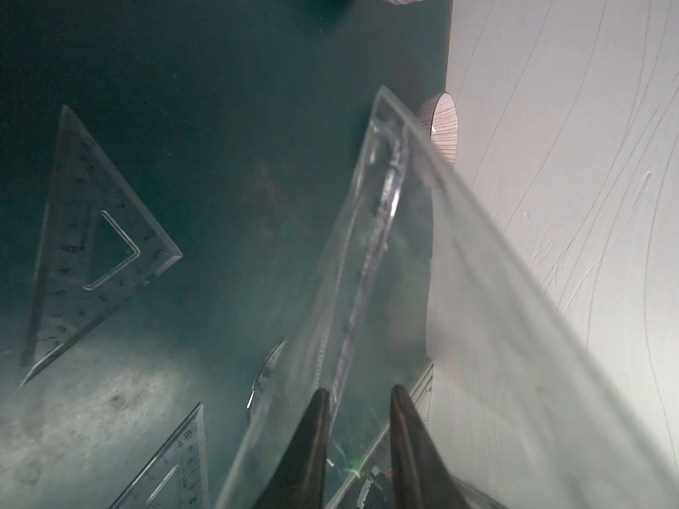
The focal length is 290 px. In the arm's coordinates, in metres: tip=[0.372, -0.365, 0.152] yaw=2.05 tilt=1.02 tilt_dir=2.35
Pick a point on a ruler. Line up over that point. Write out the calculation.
Ruler: pixel (93, 200)
Spot straight below the gripper: (160, 309)
Offset right in the image: about -0.021 m
Offset up in the image: about 0.061 m
Image right, in the arm's axes = (cos(yaw), sin(yaw)) = (cos(2.05), sin(2.05)) = (-0.461, 0.887)
Image up, in the arm's axes = (-sin(yaw), cos(yaw)) = (-0.887, -0.461)
Move = offset right * image right + offset up * image up = -0.021 * (-0.461, 0.887) + 0.061 * (-0.887, -0.461) = (-0.044, -0.047) m
Goal = tip + move = (0.372, -0.365) + (-0.044, -0.047) = (0.328, -0.412) m
Length of the move = sqrt((-0.044)^2 + (-0.047)^2) = 0.064 m
Lined up to begin with (within 0.02 m)? 0.064 >= 0.02, so no
